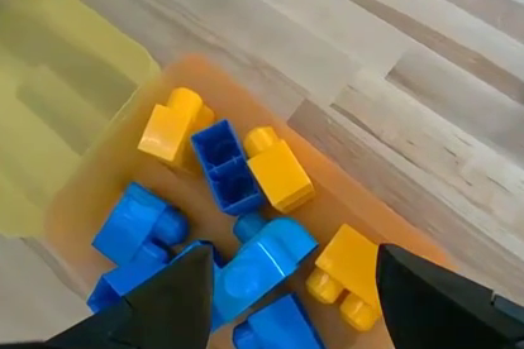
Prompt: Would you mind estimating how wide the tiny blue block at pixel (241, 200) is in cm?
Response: My estimate is 3.1 centimetres.

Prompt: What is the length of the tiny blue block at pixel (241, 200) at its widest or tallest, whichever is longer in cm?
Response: 7.0 centimetres end to end.

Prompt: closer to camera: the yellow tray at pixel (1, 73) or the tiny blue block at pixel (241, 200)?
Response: The tiny blue block is closest.

